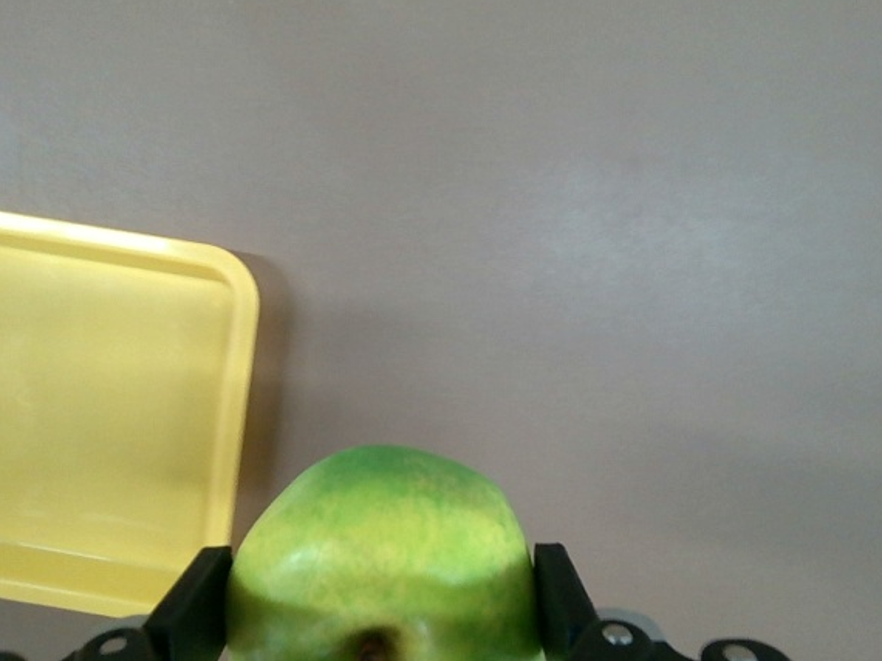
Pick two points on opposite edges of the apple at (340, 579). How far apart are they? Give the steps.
Physical size ≈ 7.1 cm
Edge pixels: (229, 579), (533, 579)
Size in pixels = 533 − 229 = 304 px
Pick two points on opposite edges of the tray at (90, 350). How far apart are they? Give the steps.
Physical size ≈ 26.2 cm
Edge pixels: (48, 604), (95, 228)
Size in pixels = √((95 − 48)² + (604 − 228)²) = 379 px
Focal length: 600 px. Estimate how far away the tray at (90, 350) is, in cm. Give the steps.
Distance = focal length × physical size ÷ size in pixels = 600 × 26.2 ÷ 379 = 41.5 cm
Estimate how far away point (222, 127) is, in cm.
39.7
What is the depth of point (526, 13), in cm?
38.2
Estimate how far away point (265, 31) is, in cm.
38.9
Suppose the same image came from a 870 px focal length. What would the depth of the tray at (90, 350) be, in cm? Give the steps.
Distance = focal length × physical size ÷ size in pixels = 870 × 26.2 ÷ 379 = 60.1 cm
